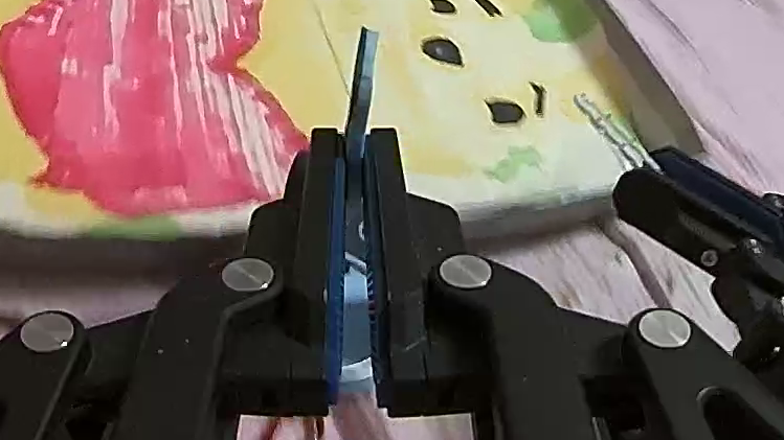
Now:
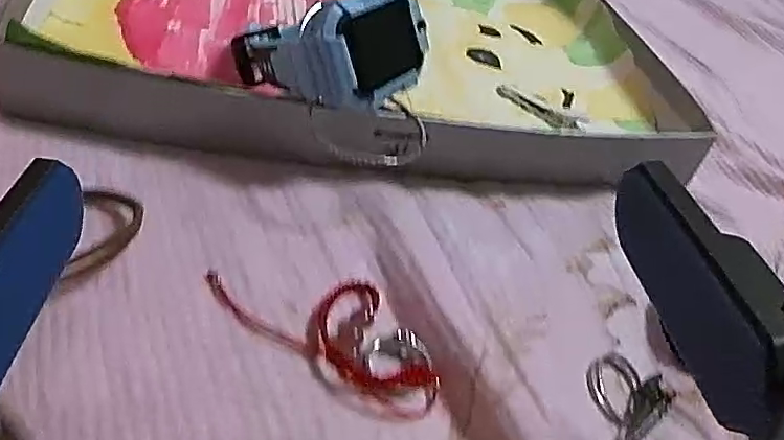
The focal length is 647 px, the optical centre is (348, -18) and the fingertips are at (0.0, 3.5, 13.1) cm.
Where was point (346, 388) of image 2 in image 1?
out of view
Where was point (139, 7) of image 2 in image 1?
[24, 40]
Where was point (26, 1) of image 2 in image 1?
out of view
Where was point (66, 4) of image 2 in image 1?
out of view
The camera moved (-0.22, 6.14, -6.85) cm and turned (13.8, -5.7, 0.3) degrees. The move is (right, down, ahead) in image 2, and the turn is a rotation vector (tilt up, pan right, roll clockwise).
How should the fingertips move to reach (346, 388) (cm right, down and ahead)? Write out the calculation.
Same point in image 1: out of view, so can't triangulate
Estimated depth ≈ 15.2 cm
Right of the camera ≈ 0.0 cm
Down from the camera ≈ 11.1 cm
Offset = (right, down, depth) - fingertips = (0.0, 11.1, 15.2) - (0.0, 3.5, 13.1) = (0.0, 7.6, 2.1) cm
Would closing now pinch that exact spot? no
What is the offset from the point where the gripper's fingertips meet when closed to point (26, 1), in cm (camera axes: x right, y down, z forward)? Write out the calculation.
Same point in image 1: out of view, so can't triangulate
Estimated depth ≈ 26.1 cm
Right of the camera ≈ -14.2 cm
Down from the camera ≈ 0.8 cm
Offset = (right, down, depth) - fingertips = (-14.2, 0.8, 26.1) - (0.0, 3.5, 13.1) = (-14.2, -2.7, 13.0) cm
Would closing now pinch that exact spot? no
